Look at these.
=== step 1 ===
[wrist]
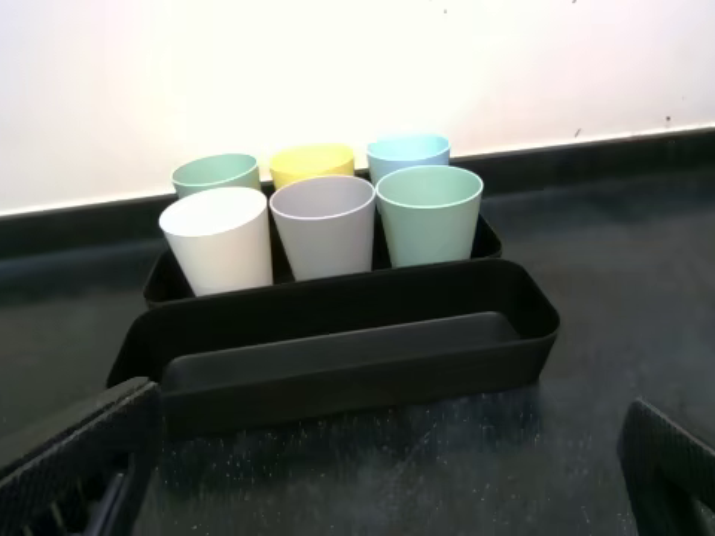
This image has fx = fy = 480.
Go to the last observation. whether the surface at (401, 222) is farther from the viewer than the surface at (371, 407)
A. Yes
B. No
A

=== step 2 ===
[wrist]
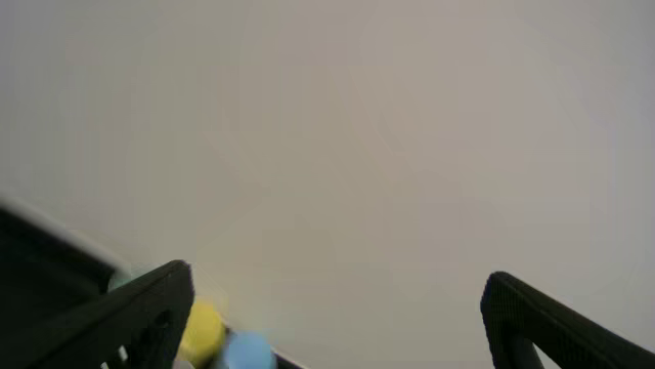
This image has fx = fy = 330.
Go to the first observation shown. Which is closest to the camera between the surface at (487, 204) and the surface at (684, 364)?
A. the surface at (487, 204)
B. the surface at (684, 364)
B

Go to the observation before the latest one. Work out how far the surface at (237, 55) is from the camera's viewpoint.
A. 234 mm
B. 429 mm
B

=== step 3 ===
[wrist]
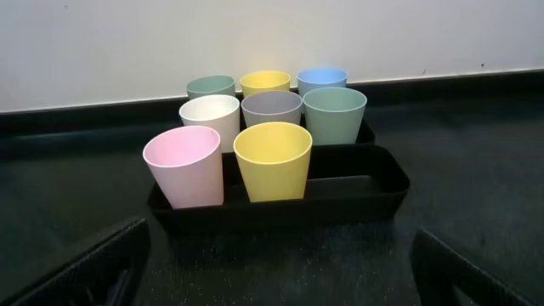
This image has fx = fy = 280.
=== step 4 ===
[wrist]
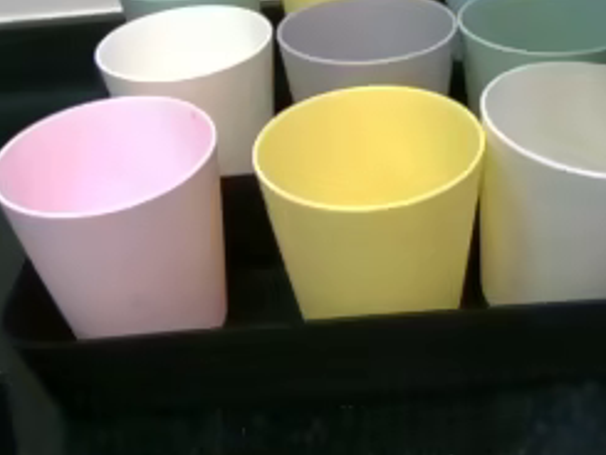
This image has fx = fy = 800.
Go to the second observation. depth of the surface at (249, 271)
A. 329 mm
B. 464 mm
B

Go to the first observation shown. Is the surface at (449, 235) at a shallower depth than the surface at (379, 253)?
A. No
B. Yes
B

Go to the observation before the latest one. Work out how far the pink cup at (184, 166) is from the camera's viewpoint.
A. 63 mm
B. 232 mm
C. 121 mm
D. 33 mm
B

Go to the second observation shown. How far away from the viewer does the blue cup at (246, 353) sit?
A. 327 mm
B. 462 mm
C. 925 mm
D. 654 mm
B

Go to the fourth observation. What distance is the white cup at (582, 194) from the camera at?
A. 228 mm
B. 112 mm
A

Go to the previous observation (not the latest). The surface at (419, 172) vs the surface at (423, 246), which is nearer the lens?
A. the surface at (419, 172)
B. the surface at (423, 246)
B

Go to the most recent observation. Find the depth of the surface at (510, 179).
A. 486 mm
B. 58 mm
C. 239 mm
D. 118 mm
C

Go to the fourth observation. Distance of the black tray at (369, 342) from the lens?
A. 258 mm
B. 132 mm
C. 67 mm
A

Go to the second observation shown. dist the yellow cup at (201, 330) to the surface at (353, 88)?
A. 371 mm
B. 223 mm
A

